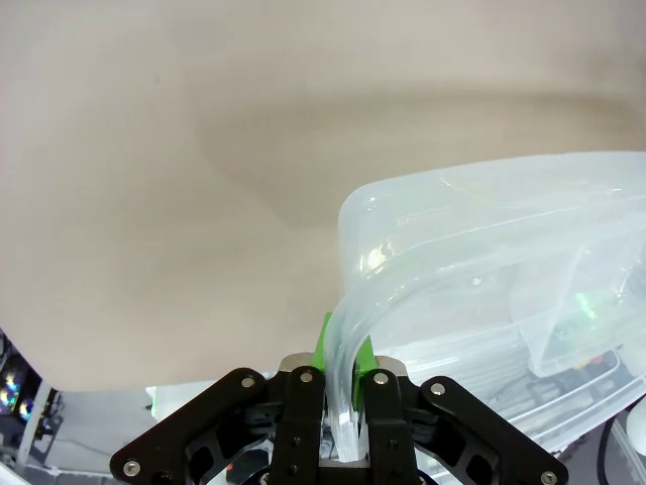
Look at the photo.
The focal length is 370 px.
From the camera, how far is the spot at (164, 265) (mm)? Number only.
317

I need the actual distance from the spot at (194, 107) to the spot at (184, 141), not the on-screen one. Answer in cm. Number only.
2.8

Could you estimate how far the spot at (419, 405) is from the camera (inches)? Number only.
4.0

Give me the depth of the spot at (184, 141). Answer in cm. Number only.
25.9

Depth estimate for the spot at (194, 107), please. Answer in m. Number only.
0.246

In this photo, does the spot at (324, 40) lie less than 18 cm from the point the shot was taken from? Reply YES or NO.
NO

